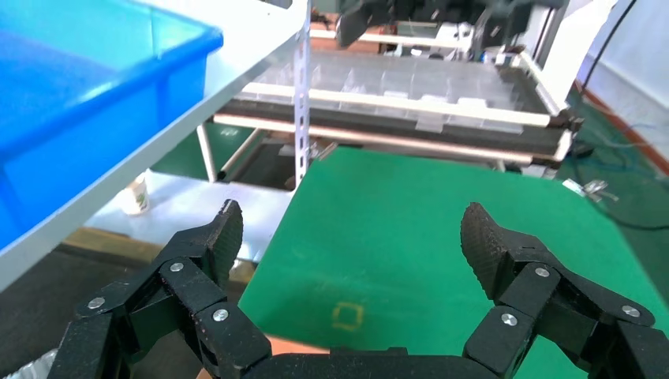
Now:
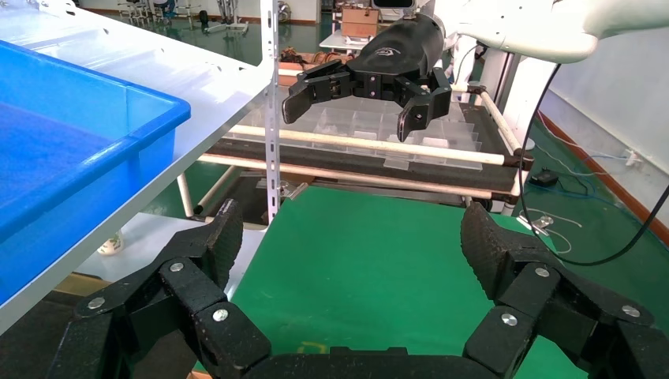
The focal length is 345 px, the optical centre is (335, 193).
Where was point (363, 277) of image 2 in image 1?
[399, 239]
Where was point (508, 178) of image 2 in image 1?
[551, 141]
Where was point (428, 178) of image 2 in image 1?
[463, 141]
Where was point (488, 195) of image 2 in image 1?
[528, 160]
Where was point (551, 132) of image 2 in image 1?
[587, 101]
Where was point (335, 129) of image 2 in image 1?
[364, 90]
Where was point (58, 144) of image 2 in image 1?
[80, 79]
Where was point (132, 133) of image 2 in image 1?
[159, 57]
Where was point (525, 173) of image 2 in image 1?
[571, 135]
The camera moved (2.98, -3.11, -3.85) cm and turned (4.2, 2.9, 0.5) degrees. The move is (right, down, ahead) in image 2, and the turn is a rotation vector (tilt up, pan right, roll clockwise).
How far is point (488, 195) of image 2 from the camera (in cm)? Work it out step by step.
Same point in image 1: (528, 160)
Lens distortion: small
With the camera's turn undone = (528, 160) rotated by (-4.2, -2.9, -0.5) degrees = (505, 184)
Shift in x = 505 - 488 = 17 px
Pixels from centre = 505 - 335 = 170 px
Depth = (focal length × move right - pixels from centre × move ahead) / shift = (345 × 2.98 - 170 × (-3.85)) / 17 = (1028.1 - (-654.5)) / 17 = 1682.6 / 17 = 99.0 cm
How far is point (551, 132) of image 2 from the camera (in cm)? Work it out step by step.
Same point in image 1: (587, 101)
Lens distortion: small
With the camera's turn undone = (587, 101) rotated by (-4.2, -2.9, -0.5) degrees = (557, 128)
Shift in x = 557 - 551 = 6 px, too small to triangulate
Estimated depth ≈ 326.3 cm
